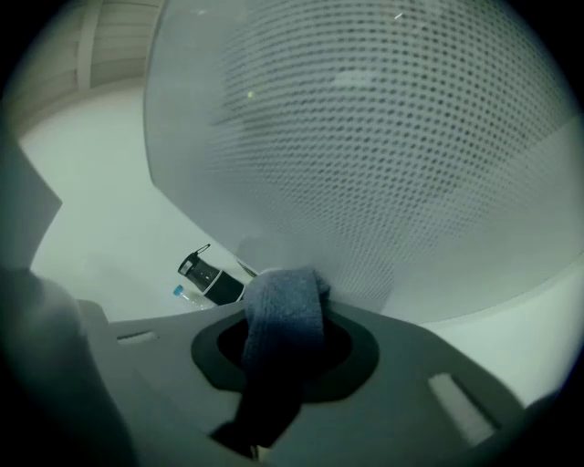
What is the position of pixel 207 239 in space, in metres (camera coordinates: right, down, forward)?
(-0.297, 0.033, 0.447)

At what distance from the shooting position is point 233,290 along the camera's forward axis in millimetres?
360

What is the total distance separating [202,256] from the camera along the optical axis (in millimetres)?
413

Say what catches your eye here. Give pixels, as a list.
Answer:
- blue cloth (282,306)
- microwave (391,137)

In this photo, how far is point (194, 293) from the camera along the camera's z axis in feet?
1.132

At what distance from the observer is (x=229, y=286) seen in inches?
14.12

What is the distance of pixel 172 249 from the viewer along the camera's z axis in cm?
36.0

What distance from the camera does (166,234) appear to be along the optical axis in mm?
365

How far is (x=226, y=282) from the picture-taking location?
361mm

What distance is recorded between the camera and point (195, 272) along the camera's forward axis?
32.9cm

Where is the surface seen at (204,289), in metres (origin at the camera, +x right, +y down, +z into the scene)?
(-0.241, 0.167, 0.332)
